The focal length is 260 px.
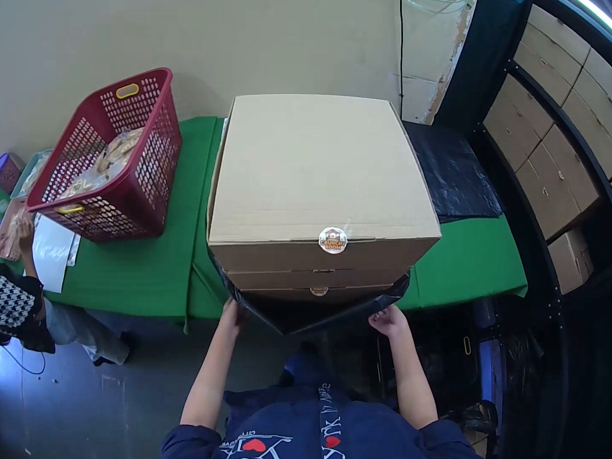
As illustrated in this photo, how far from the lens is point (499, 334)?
2.995 feet

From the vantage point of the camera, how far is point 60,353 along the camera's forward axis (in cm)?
93.4

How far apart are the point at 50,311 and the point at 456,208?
1547 mm

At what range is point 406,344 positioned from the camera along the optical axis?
1.587 ft

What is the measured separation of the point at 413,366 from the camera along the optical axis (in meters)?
0.438

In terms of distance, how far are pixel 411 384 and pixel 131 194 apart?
0.740 meters

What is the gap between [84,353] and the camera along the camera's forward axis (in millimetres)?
1001

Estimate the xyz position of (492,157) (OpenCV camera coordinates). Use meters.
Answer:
(0.874, -0.322, 0.939)

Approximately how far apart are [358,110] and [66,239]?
1.077 m

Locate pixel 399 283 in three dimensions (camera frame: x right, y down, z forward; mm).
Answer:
(198, 112, 511)

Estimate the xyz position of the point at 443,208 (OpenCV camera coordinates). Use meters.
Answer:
(0.503, -0.076, 0.848)

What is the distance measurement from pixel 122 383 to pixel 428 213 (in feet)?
5.684

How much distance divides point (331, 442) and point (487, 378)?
61.38 inches

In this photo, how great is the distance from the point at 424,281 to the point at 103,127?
1.309 metres

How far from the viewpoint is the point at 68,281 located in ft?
2.001

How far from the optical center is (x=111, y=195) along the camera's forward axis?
465mm

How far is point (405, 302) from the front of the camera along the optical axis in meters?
0.676

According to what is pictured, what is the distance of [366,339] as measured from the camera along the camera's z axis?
3.880ft
